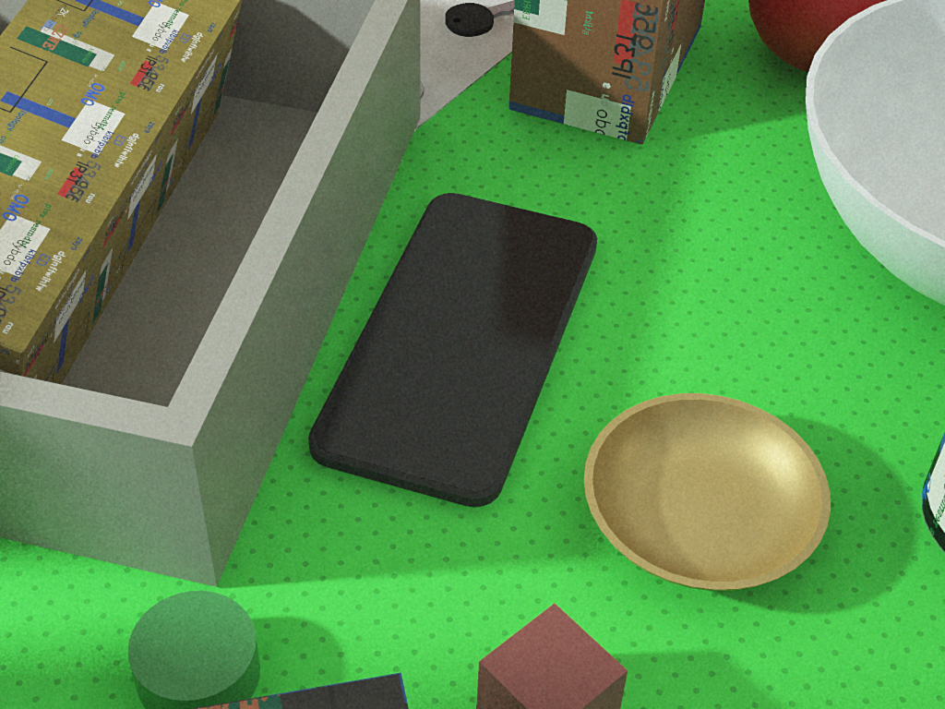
**Question:** From the camera, how far is the phone located at (456, 351)?
**Answer:** 57.3 cm

**Question:** Does the camera see the key located at (474, 18) from a shorter distance than the spot at pixel (891, 376)? (yes/no)
**Answer:** no

**Question:** What distance separates the bowl located at (707, 491) from the camera?
**Answer:** 53.6 cm

**Question:** What's the camera's distance to the cap located at (194, 652)?
**Answer:** 47.0 cm

**Question:** Between the spot at pixel (889, 435) and the spot at pixel (436, 64), which is at greater depth?
**Answer:** the spot at pixel (436, 64)

**Question:** Report the depth value at the spot at pixel (507, 292).
**Answer:** 59.5 cm

